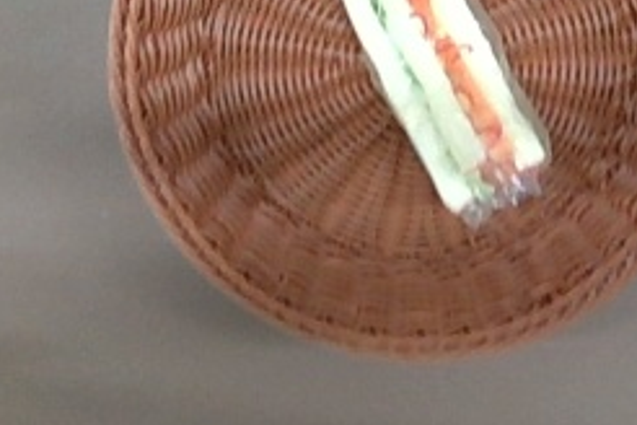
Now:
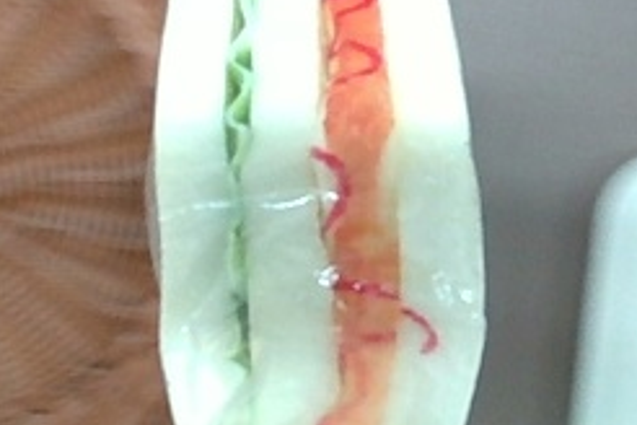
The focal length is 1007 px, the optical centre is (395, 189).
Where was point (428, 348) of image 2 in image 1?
moved
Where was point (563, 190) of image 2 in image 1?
out of view
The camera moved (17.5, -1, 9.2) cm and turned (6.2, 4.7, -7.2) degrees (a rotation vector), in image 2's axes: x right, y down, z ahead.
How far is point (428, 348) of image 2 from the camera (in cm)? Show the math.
Same point in image 1: it moved, so can't triangulate
Estimated depth ≈ 13.8 cm
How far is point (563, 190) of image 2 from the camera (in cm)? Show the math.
Same point in image 1: out of view, so can't triangulate
Estimated depth ≈ 43.7 cm
